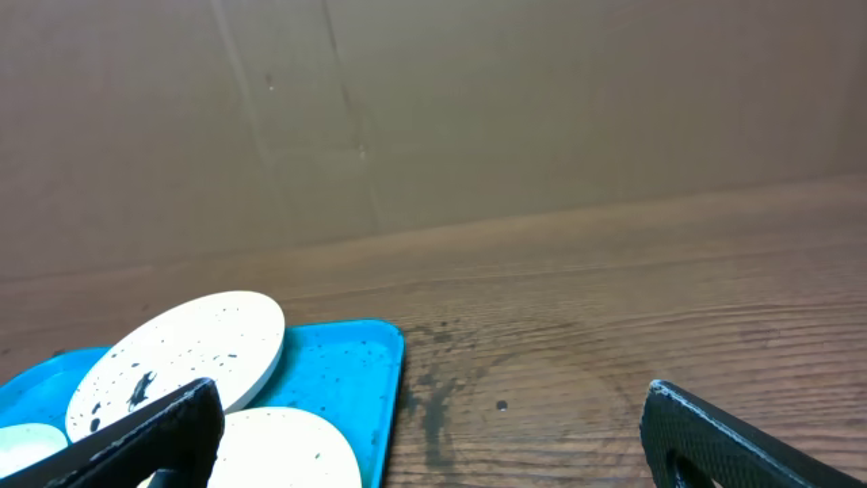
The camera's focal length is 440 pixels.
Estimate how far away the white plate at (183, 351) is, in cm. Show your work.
Physical size: about 18.9 cm
Edges: (83, 379), (283, 340)
Size in pixels = sqrt((283 - 83)^2 + (379 - 340)^2) = 204 px
Depth = focal length * physical size / size in pixels = 440 * 18.9 / 204 = 40.8 cm
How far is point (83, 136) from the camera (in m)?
0.637
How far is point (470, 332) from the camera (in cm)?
40.5
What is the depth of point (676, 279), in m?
0.418
